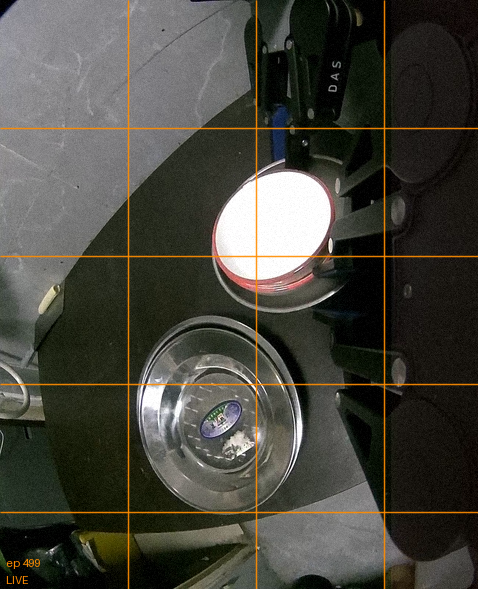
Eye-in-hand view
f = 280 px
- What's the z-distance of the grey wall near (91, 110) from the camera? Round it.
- about 28 cm
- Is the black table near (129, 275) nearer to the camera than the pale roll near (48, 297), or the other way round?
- the black table
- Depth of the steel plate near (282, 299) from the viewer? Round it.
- about 18 cm
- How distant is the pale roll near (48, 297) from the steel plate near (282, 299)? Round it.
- about 54 cm
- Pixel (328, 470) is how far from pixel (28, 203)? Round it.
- about 54 cm
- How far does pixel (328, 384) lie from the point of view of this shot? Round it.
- about 20 cm
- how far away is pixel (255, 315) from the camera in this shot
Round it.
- about 25 cm
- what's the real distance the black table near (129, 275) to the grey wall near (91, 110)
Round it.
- about 26 cm
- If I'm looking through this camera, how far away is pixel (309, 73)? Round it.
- about 12 cm
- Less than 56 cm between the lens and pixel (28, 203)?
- yep
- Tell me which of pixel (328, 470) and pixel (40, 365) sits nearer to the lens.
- pixel (328, 470)
